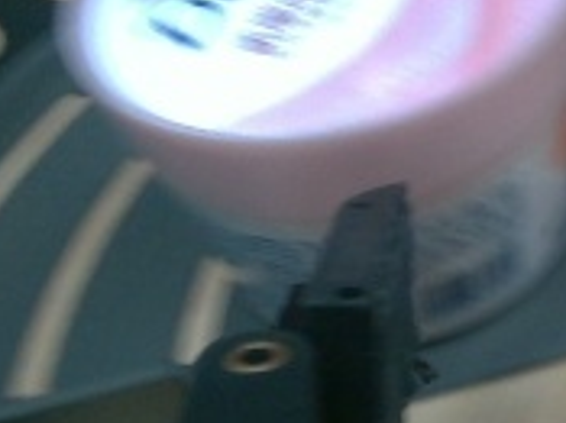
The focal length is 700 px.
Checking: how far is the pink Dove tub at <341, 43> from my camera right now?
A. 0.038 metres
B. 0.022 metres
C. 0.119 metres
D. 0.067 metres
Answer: C
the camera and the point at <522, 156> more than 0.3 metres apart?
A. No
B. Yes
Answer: A
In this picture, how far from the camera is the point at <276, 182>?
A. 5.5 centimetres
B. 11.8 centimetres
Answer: B
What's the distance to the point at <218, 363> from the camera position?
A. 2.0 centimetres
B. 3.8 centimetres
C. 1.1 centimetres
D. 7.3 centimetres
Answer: D
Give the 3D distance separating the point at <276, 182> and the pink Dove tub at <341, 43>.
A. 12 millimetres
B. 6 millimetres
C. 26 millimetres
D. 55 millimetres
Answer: C
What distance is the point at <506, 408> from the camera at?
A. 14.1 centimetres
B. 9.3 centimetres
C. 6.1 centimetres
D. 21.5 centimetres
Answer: A
